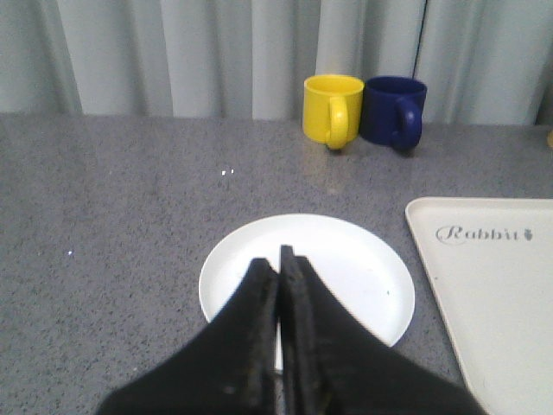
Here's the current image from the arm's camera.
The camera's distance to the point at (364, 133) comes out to 25.3 in.
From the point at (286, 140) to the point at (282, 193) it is 5.7 in.
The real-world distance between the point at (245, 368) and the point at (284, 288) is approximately 1.7 in.
